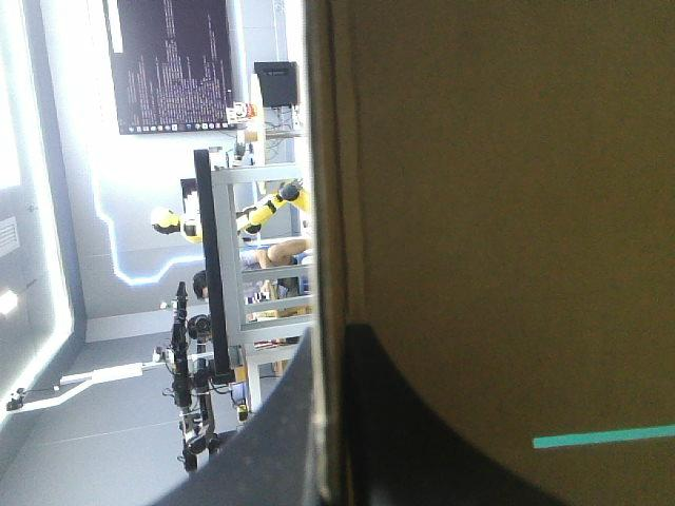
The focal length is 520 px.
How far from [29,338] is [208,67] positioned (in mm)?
2692

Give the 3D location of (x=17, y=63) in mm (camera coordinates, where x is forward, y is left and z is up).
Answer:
(4150, 2487, 1289)

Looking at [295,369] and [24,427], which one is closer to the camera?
[295,369]

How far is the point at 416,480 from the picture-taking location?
6.2cm

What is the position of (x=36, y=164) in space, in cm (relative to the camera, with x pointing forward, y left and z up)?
(434.0, 244.6, 51.3)

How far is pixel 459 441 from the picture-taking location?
0.238ft

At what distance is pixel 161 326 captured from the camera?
5030 mm

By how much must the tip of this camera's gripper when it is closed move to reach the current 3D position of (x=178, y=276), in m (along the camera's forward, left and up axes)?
(4.864, 1.475, -0.443)

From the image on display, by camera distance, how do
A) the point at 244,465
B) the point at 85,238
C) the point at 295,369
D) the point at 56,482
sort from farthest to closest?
the point at 85,238
the point at 56,482
the point at 295,369
the point at 244,465

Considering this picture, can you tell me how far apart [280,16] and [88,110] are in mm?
1856

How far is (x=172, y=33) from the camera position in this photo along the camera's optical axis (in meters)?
4.50

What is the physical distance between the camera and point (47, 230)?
14.672 feet

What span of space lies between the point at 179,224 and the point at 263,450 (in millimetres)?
2803

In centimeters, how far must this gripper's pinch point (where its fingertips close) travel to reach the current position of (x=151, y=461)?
395.0

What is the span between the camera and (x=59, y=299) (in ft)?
15.06

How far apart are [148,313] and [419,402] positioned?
17.309 ft

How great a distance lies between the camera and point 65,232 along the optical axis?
4.65 metres

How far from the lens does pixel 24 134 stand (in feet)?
13.99

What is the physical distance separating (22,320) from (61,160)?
139.2 centimetres

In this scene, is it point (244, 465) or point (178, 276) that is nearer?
point (244, 465)

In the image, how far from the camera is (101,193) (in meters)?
4.72

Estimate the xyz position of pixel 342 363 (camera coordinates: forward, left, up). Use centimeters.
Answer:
(10.3, -0.2, -2.7)

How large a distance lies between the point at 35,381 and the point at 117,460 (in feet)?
3.89

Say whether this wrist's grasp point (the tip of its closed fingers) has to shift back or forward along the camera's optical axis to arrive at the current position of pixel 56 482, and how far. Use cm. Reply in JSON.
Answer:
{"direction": "forward", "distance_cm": 326.4}

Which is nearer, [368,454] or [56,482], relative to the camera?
[368,454]

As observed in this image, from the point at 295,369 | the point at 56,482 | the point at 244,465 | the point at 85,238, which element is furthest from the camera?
the point at 85,238

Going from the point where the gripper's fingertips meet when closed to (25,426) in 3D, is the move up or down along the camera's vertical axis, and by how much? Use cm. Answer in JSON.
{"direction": "down", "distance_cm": 140.8}
